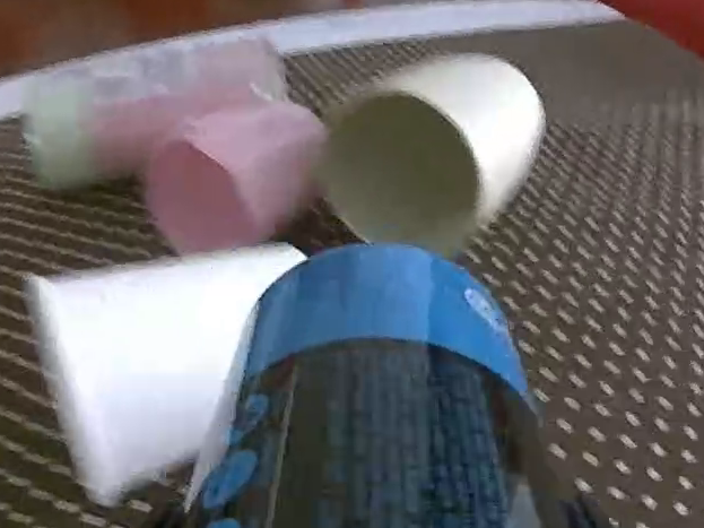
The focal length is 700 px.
Sliding the pink cup seen at [236, 171] away from the white paper cup seen at [431, 150]? Push it right or left, as the camera sees it? Return JSON.
Answer: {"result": "left"}
Measuring horizontal pixel position from the image's left edge, is the pink cup seen at [236, 171] farther from that edge than the white paper cup seen at [431, 150]? Return JSON.
Answer: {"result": "no"}
